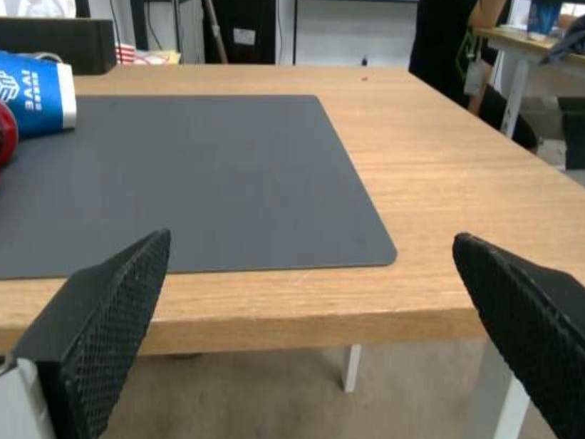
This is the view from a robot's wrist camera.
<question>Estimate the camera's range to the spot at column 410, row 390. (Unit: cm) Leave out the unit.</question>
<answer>107.3</answer>
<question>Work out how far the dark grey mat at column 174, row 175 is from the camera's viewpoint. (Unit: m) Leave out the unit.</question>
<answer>0.336</answer>
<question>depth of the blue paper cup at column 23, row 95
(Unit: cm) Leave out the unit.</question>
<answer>37.0</answer>
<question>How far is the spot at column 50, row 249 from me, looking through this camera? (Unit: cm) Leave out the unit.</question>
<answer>24.2</answer>
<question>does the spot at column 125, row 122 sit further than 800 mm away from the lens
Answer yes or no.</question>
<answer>no</answer>
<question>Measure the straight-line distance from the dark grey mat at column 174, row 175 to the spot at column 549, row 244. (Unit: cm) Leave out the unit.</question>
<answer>31.9</answer>
